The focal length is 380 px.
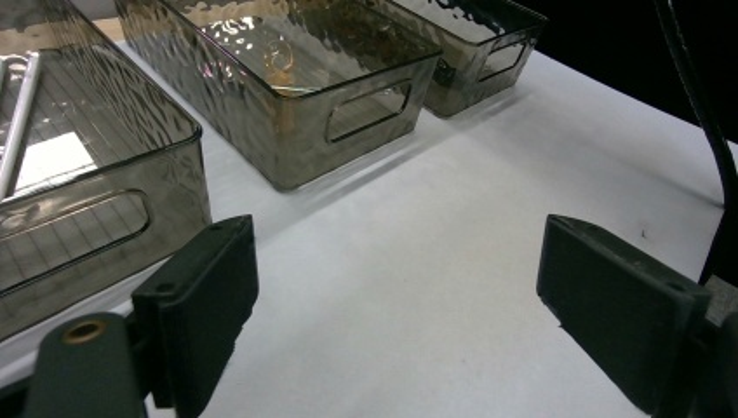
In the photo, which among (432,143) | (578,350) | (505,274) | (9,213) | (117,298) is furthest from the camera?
(432,143)

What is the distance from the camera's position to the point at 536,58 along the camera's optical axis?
0.529 metres

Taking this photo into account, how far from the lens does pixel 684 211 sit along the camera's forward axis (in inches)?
13.35

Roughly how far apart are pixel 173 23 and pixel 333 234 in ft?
0.626

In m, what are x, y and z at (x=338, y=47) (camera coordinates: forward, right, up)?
(0.375, -0.030, 0.161)

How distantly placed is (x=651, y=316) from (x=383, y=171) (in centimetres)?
24.4

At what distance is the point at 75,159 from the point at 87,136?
0.078 ft

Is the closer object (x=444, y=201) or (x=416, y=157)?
(x=444, y=201)

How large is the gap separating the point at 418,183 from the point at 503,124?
147 millimetres

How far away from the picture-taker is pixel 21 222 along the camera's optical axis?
0.466 feet

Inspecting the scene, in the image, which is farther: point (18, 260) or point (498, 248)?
point (498, 248)

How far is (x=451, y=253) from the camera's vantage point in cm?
25.7

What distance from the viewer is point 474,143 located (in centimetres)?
35.1

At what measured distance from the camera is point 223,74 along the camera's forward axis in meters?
0.246

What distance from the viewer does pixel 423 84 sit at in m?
0.301

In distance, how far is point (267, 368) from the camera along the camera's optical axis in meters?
0.185

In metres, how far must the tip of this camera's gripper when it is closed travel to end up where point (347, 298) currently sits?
0.116

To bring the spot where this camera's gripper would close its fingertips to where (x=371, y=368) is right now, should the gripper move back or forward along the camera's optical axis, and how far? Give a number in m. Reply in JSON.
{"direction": "forward", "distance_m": 0.081}

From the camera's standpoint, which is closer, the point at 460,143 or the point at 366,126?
the point at 366,126

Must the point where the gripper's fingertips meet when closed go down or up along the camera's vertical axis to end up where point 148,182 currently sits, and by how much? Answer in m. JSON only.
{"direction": "up", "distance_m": 0.020}

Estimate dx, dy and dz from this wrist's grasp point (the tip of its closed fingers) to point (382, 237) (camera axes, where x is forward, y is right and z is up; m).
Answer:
(0.141, -0.001, -0.011)

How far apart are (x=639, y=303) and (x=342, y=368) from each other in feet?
0.504

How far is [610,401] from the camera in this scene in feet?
0.672

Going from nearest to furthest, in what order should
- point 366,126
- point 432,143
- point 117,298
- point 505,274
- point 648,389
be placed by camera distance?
point 648,389 < point 117,298 < point 505,274 < point 366,126 < point 432,143

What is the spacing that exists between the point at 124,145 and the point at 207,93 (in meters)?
0.069

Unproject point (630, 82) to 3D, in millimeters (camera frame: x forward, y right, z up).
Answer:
(568, 398, 193)

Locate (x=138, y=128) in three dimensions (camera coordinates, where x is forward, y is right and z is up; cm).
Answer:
(25.2, -15.5, 5.5)
